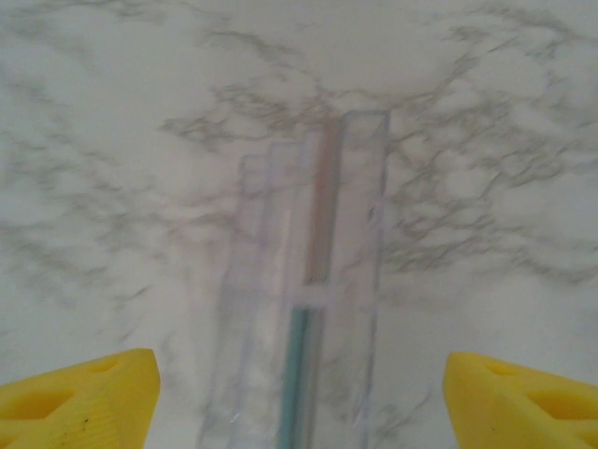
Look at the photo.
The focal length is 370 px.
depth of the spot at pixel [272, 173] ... 11.6 inches
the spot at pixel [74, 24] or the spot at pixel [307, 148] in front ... The spot at pixel [307, 148]
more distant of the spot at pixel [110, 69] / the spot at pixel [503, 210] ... The spot at pixel [110, 69]
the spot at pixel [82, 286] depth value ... 11.5 inches
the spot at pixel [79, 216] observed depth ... 12.0 inches
